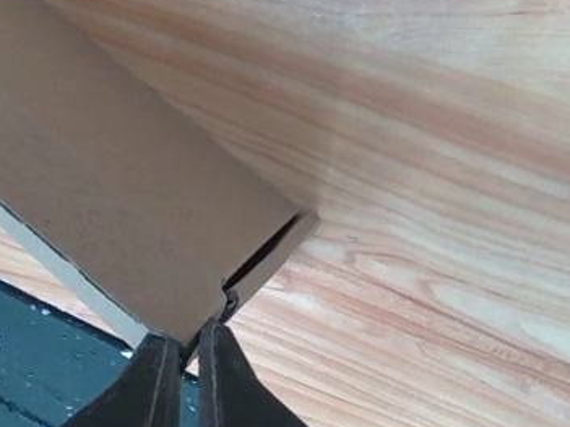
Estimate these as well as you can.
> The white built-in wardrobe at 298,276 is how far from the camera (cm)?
Not in view.
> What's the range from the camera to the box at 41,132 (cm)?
Approximately 16.0 centimetres.
